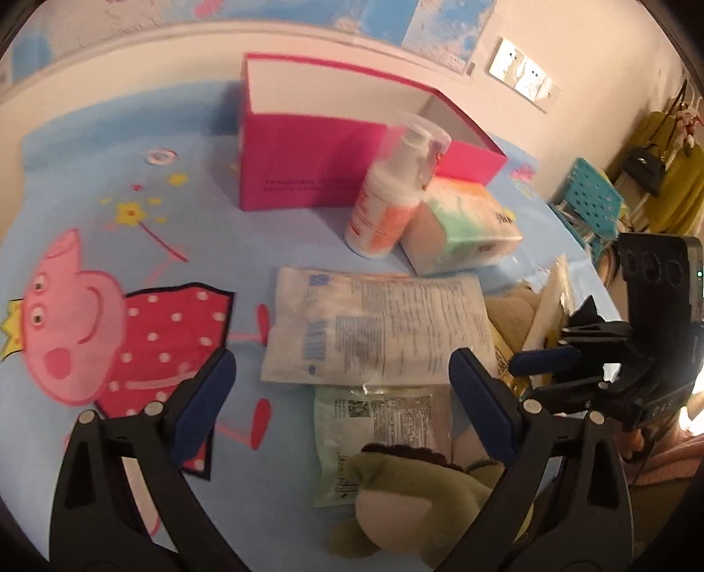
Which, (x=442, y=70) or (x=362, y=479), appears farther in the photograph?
(x=442, y=70)

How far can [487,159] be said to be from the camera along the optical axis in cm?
23.6

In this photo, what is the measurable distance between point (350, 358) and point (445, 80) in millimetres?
451

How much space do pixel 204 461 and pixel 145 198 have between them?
21.4cm

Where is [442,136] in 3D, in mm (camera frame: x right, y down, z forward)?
(61, -88, 141)

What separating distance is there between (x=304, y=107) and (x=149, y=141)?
0.202 m

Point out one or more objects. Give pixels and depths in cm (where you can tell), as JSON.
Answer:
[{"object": "teal basket", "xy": [590, 203]}, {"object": "smaller clear packet", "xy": [379, 436]}, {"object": "open pink box", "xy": [352, 145], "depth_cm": 18.5}, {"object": "green plush toy", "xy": [418, 506]}, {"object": "clear white printed pouch", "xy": [379, 330]}]

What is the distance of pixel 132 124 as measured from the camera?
0.224 metres

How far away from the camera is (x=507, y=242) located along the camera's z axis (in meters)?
0.213

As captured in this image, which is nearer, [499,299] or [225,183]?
[499,299]

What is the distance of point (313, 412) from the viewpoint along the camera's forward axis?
0.422ft

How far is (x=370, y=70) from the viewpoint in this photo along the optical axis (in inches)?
10.76

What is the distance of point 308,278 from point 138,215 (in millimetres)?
156

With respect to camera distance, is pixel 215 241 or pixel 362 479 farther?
pixel 215 241

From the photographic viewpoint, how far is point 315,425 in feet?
0.405

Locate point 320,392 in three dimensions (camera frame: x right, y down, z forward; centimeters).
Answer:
(-1.1, 5.9, 13.4)

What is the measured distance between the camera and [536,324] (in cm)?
17.2

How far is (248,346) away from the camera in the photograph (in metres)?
0.142
